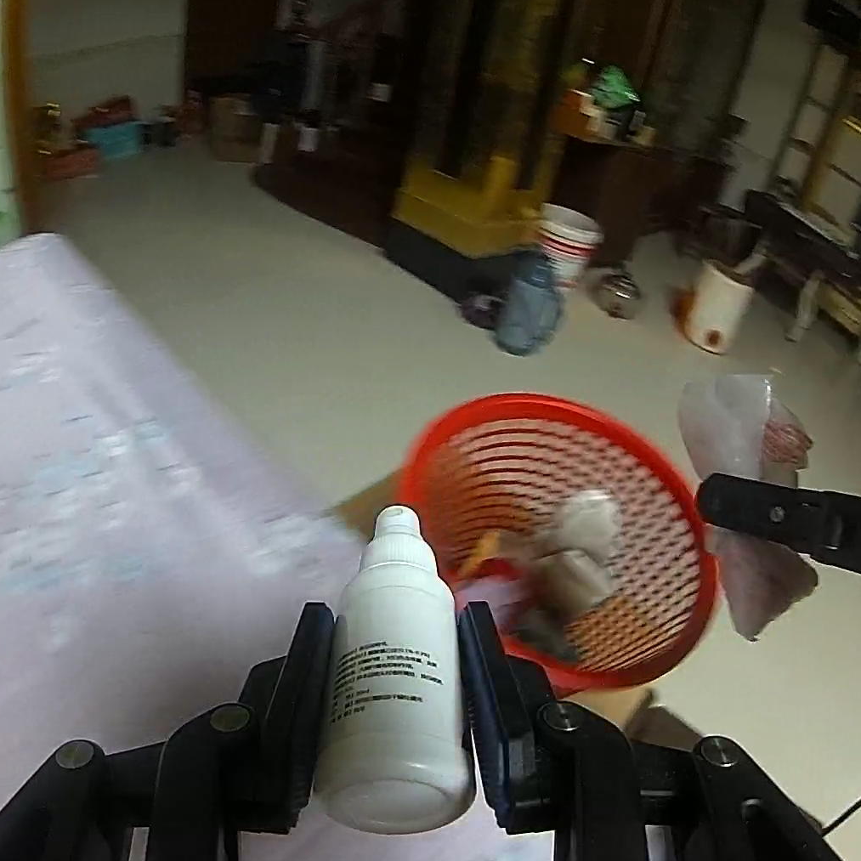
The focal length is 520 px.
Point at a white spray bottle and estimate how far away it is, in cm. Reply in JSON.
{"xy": [393, 770], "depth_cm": 7.5}
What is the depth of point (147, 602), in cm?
24.6
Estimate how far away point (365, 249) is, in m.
2.20
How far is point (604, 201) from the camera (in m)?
2.04
